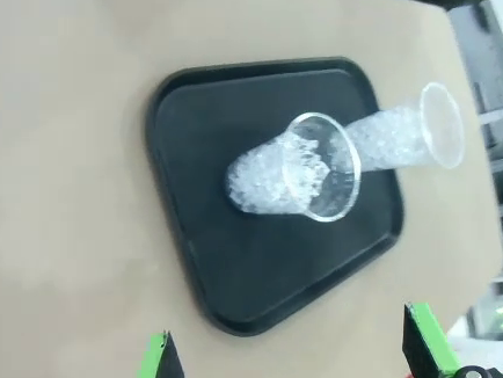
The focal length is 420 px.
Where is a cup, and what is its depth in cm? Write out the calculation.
Position in the image: (305, 172)
Opposite edges: (239, 157), (359, 172)
Size in the image = sqrt((359 - 239)^2 + (172 - 157)^2) = 121 px
True size: about 11.2 cm
Depth = focal length * true size / size in the image = 420 * 11.2 / 121 = 38.9 cm
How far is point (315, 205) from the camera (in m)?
0.37
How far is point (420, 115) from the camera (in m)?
0.39
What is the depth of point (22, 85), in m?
0.29
